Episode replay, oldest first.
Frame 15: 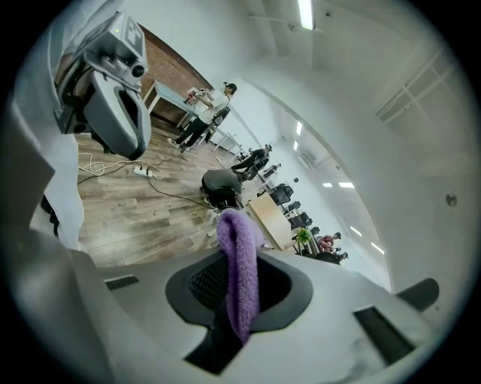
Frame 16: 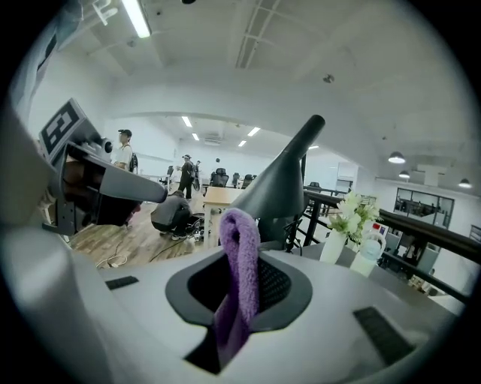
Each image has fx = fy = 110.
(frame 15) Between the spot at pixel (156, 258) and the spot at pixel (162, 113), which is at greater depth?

the spot at pixel (162, 113)

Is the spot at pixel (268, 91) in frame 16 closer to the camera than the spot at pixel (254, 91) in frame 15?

yep

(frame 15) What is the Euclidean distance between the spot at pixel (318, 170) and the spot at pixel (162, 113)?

about 5.74 meters

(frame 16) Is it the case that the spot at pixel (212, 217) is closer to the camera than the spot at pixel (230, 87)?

nope

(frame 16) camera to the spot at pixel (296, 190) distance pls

about 0.19 meters

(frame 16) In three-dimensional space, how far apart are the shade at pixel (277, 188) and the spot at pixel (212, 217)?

about 2.63 meters

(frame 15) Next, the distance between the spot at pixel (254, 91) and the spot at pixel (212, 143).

about 2.26 meters

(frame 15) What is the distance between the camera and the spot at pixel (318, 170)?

about 4.30 meters

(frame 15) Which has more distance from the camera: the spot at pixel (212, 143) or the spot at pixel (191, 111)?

the spot at pixel (212, 143)

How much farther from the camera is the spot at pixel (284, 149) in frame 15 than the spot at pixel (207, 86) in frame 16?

3.18 meters

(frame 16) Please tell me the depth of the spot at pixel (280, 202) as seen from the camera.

about 0.19 meters

